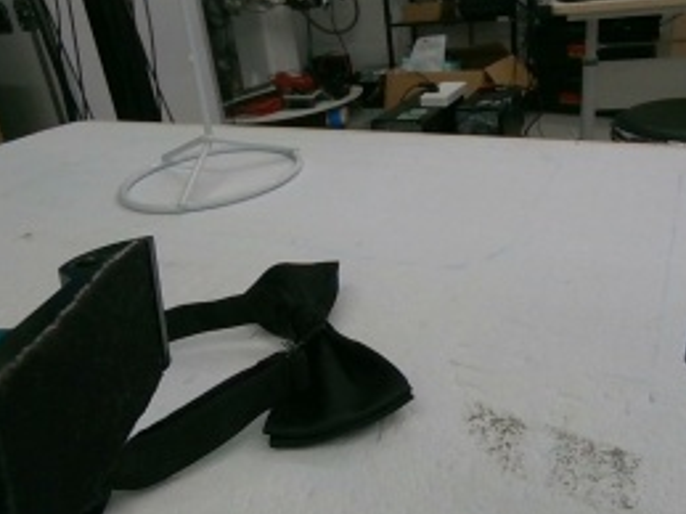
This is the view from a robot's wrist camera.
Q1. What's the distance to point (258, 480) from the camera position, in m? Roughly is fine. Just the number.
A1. 0.17

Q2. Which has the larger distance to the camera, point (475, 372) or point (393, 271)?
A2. point (393, 271)

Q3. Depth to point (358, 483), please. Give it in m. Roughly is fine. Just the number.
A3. 0.17

